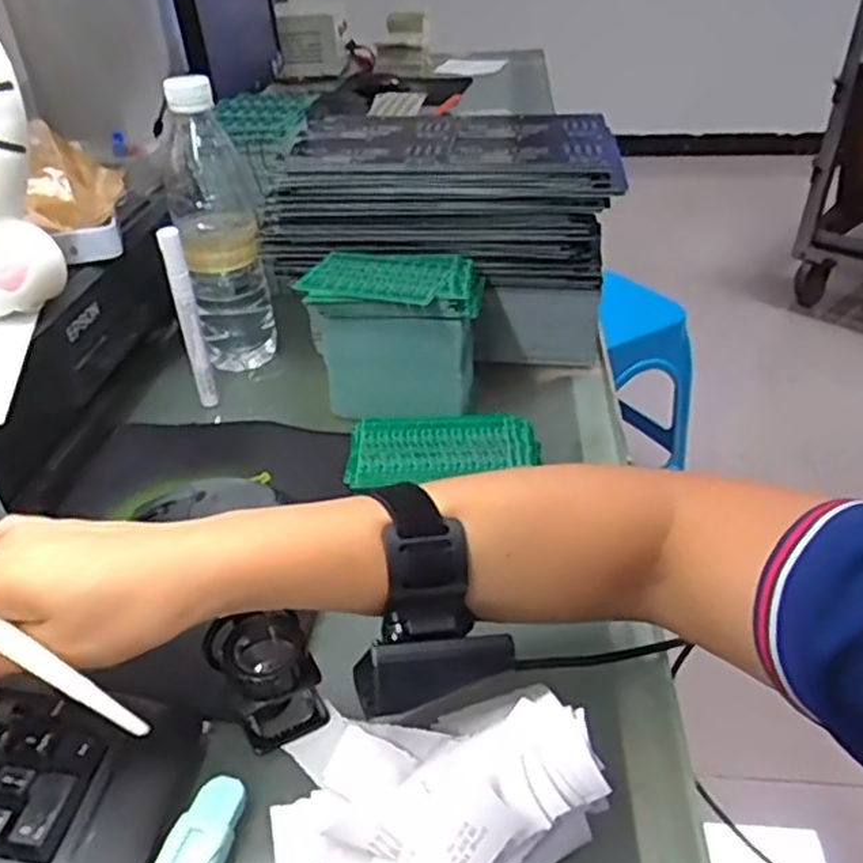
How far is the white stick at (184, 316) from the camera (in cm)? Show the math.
Edge pixels: (164, 226), (212, 407)
Physical size ≈ 14.2 cm
Size in pixels = sqrt((212 - 164)^2 + (407 - 226)^2) = 187 px
Focal length ≈ 780 px
Depth = focal length * physical size / size in pixels = 780 * 14.2 / 187 = 59.2 cm
